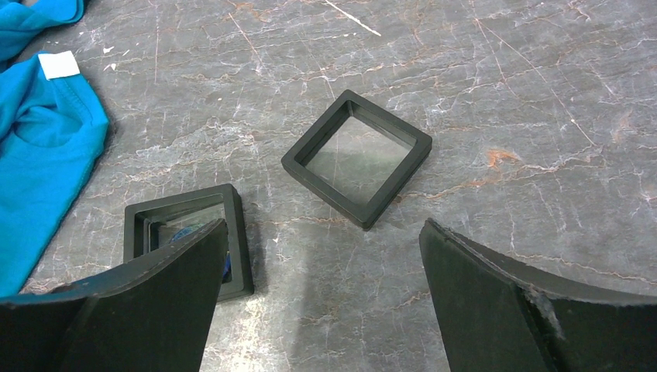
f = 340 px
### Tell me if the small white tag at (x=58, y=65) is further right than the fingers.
No.

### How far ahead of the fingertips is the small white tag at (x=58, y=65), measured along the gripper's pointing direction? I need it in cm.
18 centimetres.

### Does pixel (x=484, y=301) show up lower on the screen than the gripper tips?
Yes.

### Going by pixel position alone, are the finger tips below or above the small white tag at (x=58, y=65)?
Below.

